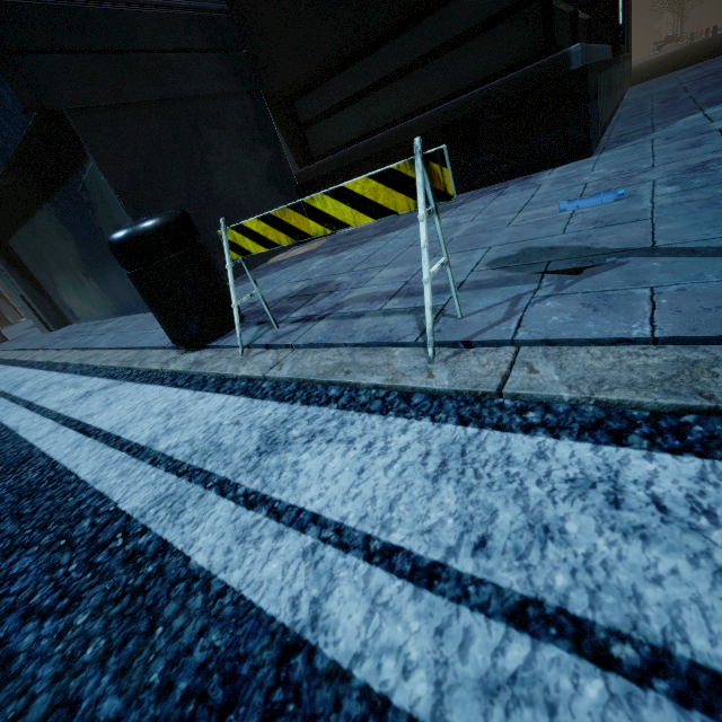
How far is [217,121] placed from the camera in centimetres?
482

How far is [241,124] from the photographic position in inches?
201

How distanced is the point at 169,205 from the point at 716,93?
270 inches

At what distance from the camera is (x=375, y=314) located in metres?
2.07

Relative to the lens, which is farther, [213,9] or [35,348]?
[35,348]

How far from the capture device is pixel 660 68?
1326 centimetres

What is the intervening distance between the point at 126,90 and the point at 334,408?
4702 millimetres

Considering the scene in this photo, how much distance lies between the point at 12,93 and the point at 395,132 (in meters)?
3.86

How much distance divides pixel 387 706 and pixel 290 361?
1.55 m

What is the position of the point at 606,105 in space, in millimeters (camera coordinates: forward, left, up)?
(4961, -3372, 3511)

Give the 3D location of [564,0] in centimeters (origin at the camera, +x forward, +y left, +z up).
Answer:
(414, -234, 414)

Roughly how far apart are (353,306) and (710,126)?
3582 mm

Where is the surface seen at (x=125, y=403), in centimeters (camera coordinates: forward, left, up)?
(240, 156, -28)

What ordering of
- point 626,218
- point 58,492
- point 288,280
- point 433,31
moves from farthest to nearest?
point 433,31
point 288,280
point 626,218
point 58,492

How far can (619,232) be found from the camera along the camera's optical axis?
186 centimetres

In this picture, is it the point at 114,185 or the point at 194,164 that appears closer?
the point at 114,185

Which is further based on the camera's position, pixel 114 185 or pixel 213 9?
pixel 213 9

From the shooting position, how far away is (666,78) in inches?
345

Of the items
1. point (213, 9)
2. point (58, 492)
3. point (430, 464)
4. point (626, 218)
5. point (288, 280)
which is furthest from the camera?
point (213, 9)

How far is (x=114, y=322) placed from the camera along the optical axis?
221 inches

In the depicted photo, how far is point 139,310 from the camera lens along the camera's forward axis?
5.35 meters

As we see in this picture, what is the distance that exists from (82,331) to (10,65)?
3.86m

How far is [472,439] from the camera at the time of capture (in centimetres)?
112
